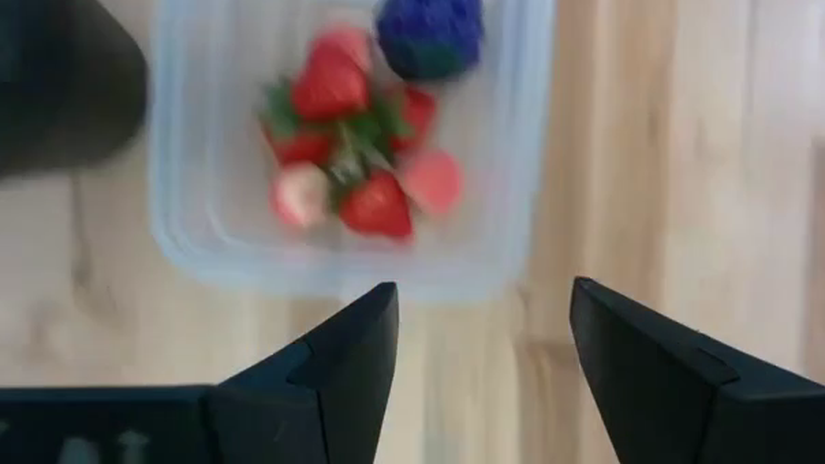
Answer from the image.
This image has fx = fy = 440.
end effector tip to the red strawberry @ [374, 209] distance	10 centimeters.
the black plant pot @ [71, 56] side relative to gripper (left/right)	Left.
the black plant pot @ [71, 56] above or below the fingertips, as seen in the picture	Above.
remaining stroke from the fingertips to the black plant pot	6 centimeters.
